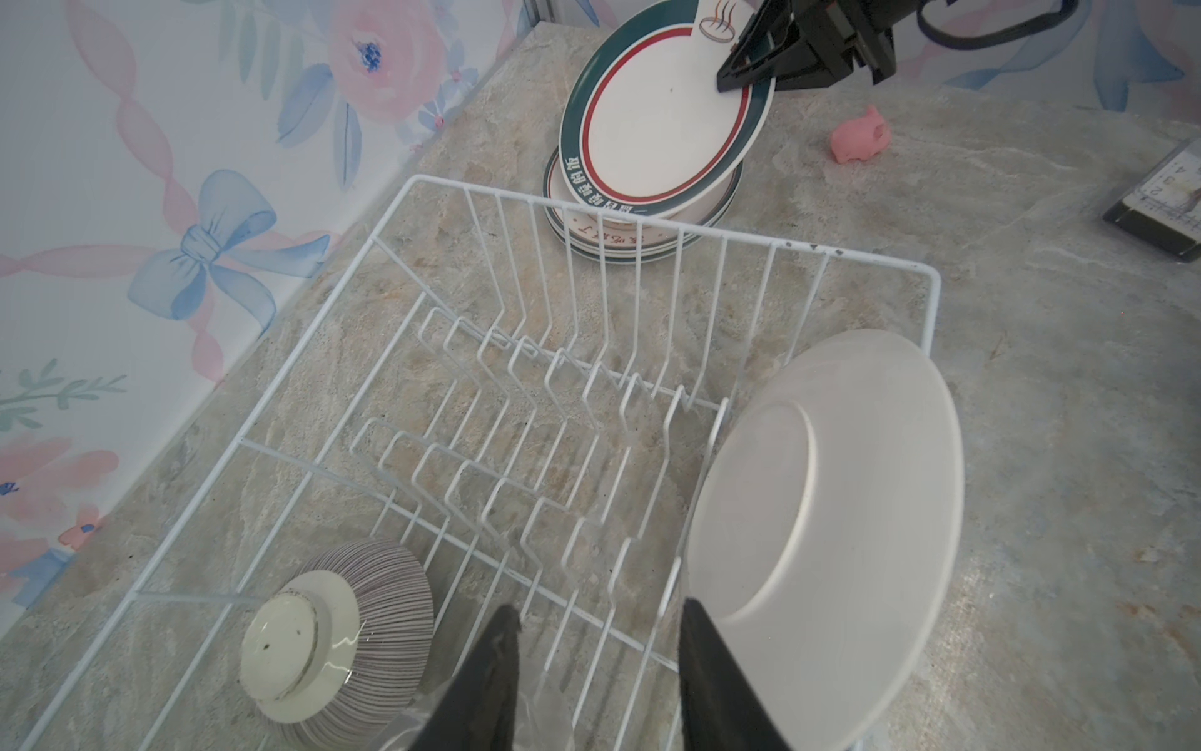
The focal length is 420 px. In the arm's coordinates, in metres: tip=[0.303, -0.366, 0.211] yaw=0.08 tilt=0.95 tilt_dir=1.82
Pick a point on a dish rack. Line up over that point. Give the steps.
Dish rack: pixel (506, 395)
Where the gripper would land: (658, 617)
Gap right in the image ~ -0.112 m
Gap up in the image ~ 0.155 m
Image right, in the arm's axes = (cos(yaw), sin(yaw)) = (cos(0.08), sin(0.08)) = (0.997, 0.080)
Image up, in the arm's axes = (-sin(yaw), cos(yaw)) = (-0.080, 0.997)
Move = gap right * image right + gap up * image up = -0.112 * (0.997, 0.080) + 0.155 * (-0.080, 0.997) = (-0.124, 0.146) m
Target = tip + move = (0.303, -0.366) + (-0.124, 0.146) = (0.179, -0.220) m
Distance to move = sqrt((-0.124)**2 + 0.146**2) = 0.192 m
Lined up already (within 0.02 m)? 0.192 >= 0.02, so no
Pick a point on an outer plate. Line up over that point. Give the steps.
Outer plate: pixel (648, 129)
Where the gripper would land: (658, 617)
Gap right in the image ~ 0.026 m (measured parallel to the ground, though from here the point appears left of the landing spot)
Gap up in the image ~ 0.337 m
Image right, in the arm's axes = (cos(yaw), sin(yaw)) = (cos(0.08), sin(0.08)) = (0.997, 0.080)
Image up, in the arm's axes = (-sin(yaw), cos(yaw)) = (-0.080, 0.997)
Move = gap right * image right + gap up * image up = 0.026 * (0.997, 0.080) + 0.337 * (-0.080, 0.997) = (-0.001, 0.338) m
Target = tip + move = (0.303, -0.366) + (-0.001, 0.338) = (0.302, -0.028) m
Distance to move = sqrt((-0.001)**2 + 0.338**2) = 0.338 m
Lined up already (within 0.02 m)? 0.338 >= 0.02, so no
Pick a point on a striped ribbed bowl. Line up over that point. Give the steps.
Striped ribbed bowl: pixel (335, 645)
Where the gripper would land: (658, 617)
Gap right in the image ~ -0.167 m
Gap up in the image ~ -0.010 m
Image right, in the arm's axes = (cos(yaw), sin(yaw)) = (cos(0.08), sin(0.08)) = (0.997, 0.080)
Image up, in the arm's axes = (-sin(yaw), cos(yaw)) = (-0.080, 0.997)
Move = gap right * image right + gap up * image up = -0.167 * (0.997, 0.080) + (-0.010) * (-0.080, 0.997) = (-0.166, -0.023) m
Target = tip + move = (0.303, -0.366) + (-0.166, -0.023) = (0.137, -0.389) m
Distance to move = sqrt((-0.166)**2 + (-0.023)**2) = 0.168 m
Lined up already (within 0.02 m)? 0.168 >= 0.02, so no
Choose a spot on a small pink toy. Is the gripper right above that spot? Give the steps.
Small pink toy: pixel (861, 136)
Where the gripper would land: (658, 617)
Gap right in the image ~ 0.200 m
Gap up in the image ~ 0.335 m
Image right, in the arm's axes = (cos(yaw), sin(yaw)) = (cos(0.08), sin(0.08)) = (0.997, 0.080)
Image up, in the arm's axes = (-sin(yaw), cos(yaw)) = (-0.080, 0.997)
Move = gap right * image right + gap up * image up = 0.200 * (0.997, 0.080) + 0.335 * (-0.080, 0.997) = (0.173, 0.350) m
Target = tip + move = (0.303, -0.366) + (0.173, 0.350) = (0.476, -0.016) m
Distance to move = sqrt(0.173**2 + 0.350**2) = 0.390 m
Lined up (within 0.02 m)? 0.390 >= 0.02, so no
